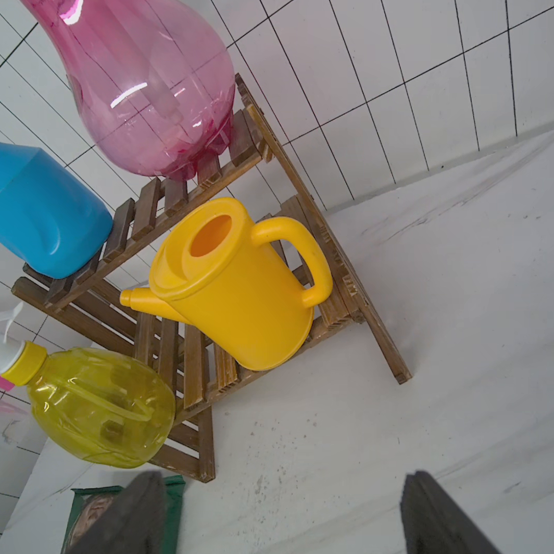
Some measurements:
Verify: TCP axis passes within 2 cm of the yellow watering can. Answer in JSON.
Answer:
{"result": false}
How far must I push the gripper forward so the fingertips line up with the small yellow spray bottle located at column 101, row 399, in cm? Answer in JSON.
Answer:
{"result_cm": 15.7}
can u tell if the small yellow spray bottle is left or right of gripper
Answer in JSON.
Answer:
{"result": "left"}
